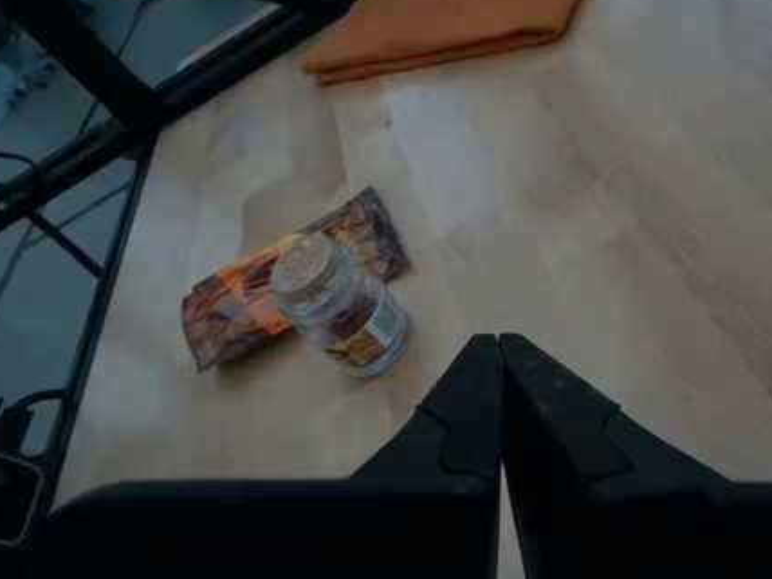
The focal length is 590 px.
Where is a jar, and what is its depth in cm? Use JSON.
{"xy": [347, 314], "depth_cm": 24.1}
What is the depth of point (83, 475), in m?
0.315
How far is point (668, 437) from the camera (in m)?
0.190
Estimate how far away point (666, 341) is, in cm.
21.1
